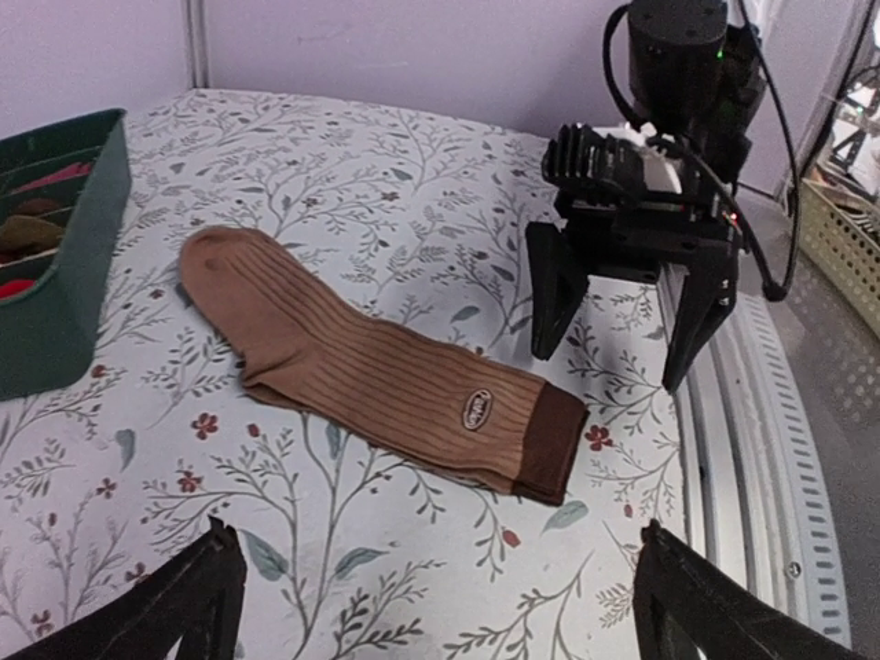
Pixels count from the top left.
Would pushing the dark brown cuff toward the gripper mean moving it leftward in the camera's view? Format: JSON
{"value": "yes"}
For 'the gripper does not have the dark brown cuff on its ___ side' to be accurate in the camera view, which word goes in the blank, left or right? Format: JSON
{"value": "left"}
